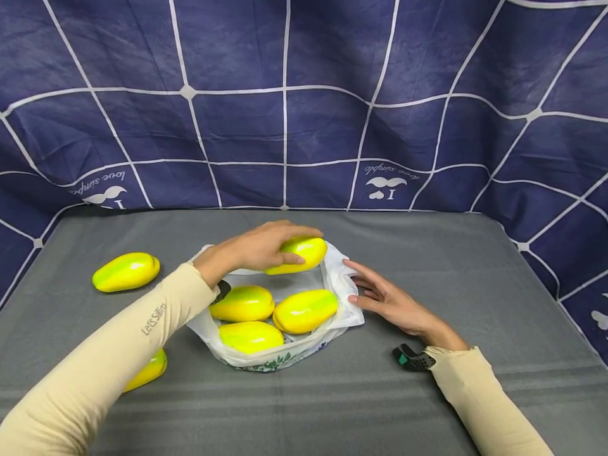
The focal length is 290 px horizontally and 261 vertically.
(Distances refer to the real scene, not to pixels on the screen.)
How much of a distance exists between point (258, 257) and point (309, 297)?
17.3 centimetres

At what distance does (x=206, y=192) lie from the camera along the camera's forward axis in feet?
2.111

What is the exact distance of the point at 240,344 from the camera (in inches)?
16.70

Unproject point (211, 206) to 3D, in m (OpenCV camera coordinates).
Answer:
(-0.220, -0.058, 0.675)

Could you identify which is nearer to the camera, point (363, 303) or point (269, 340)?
point (269, 340)

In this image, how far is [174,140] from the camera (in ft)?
1.754

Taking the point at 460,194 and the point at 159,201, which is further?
the point at 460,194

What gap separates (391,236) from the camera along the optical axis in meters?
0.673

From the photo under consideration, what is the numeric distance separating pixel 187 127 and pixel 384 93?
0.324 m

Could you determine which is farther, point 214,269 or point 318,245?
point 318,245

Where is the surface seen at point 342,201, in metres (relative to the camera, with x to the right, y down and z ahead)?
(0.090, -0.068, 0.699)

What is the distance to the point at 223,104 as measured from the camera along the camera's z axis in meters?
0.456

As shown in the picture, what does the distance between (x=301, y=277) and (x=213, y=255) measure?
270 millimetres

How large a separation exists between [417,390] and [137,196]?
0.650 metres

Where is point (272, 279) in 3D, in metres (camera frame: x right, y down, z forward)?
(-0.062, 0.112, 0.571)

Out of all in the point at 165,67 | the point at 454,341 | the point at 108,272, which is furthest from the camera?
the point at 108,272

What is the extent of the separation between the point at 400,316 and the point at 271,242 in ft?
0.787

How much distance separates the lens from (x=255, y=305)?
1.536 ft

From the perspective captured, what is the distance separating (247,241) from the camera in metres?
0.352

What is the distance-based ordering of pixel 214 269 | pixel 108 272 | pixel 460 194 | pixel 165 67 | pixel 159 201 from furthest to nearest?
pixel 460 194 → pixel 159 201 → pixel 108 272 → pixel 165 67 → pixel 214 269

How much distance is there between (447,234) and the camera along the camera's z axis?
0.695 metres

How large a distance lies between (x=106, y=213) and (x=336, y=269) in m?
0.524

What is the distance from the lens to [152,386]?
0.412m
